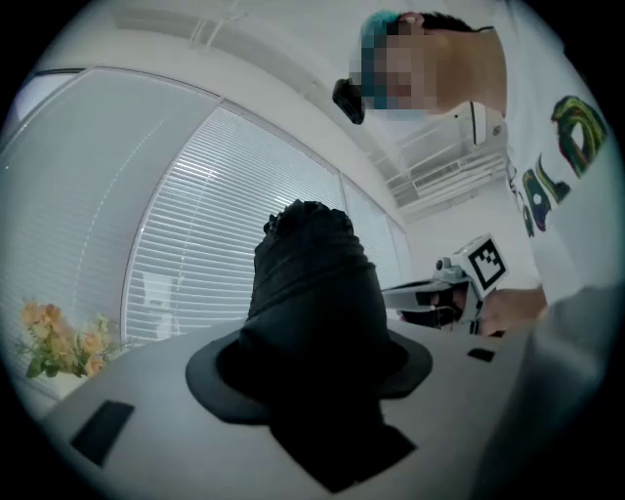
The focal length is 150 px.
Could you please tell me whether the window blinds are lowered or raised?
The window blinds are lowered.
Who's closer to the camera, the spot at pixel column 401, row 204 or the spot at pixel column 281, row 190? Answer in a sentence.
Of the spot at pixel column 401, row 204 and the spot at pixel column 281, row 190, the lower depth value goes to the spot at pixel column 281, row 190.
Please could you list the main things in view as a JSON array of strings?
["person in a white printed shirt", "window blinds", "orange and yellow flowers", "dark object with a wrinkled top", "device with a black-and-white square marker", "pale surface with black patches"]
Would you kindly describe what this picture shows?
A fisheye view shows a dark, wrinkled-topped object in the centre above a pale surface, with flowers and window blinds on the left and a person in a white printed shirt on the right, near a device bearing a black-and-white square marker.
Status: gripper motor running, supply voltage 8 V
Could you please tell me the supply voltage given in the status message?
The supply voltage is 8 V.
Nearer to camera: the point at column 312, row 294, or the spot at pixel column 343, row 144? Answer in a sentence.
For the point at column 312, row 294 versus the spot at pixel column 343, row 144, closer to the camera is the point at column 312, row 294.
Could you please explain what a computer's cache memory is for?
Cache memory keeps frequently used data close to the processor so that it can be reached more quickly.
